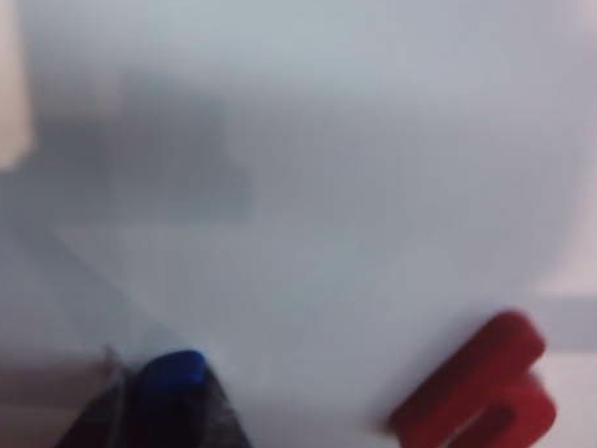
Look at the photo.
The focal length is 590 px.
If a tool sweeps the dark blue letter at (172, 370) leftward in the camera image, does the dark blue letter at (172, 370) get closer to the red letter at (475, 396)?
no
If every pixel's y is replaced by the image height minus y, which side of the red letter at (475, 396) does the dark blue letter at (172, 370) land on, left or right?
left
